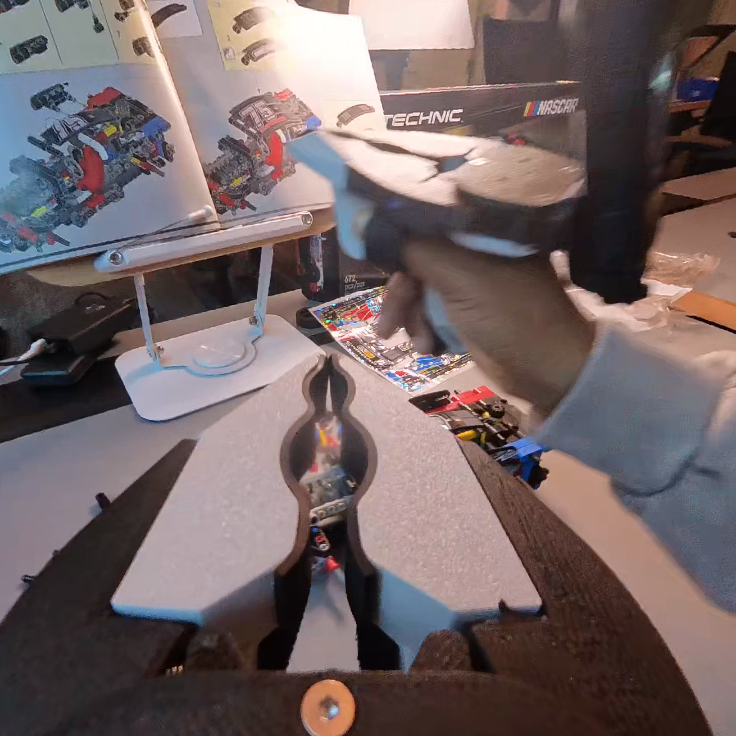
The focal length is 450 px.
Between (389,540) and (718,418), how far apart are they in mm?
204

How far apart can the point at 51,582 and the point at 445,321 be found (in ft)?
0.708

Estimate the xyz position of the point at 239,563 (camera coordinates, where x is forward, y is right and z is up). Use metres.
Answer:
(0.067, -0.020, -0.031)

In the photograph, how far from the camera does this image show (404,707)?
4.8cm

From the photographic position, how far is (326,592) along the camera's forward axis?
300mm

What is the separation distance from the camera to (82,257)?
37.2cm

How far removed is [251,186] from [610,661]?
463mm

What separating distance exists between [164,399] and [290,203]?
0.245 m

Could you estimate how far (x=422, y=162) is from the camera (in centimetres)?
22.9

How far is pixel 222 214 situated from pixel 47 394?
0.286 m

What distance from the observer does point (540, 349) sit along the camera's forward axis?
22.7 centimetres

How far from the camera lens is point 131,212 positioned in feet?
1.228

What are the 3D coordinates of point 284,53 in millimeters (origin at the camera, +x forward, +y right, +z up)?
(462, -85, 305)

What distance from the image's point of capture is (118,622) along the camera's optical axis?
0.057m

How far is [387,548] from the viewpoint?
2.82 inches

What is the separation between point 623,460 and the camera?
0.226m

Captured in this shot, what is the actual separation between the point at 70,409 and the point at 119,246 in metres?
0.201

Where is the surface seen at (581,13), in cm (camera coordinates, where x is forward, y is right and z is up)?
(16.5, 6.9, 11.5)
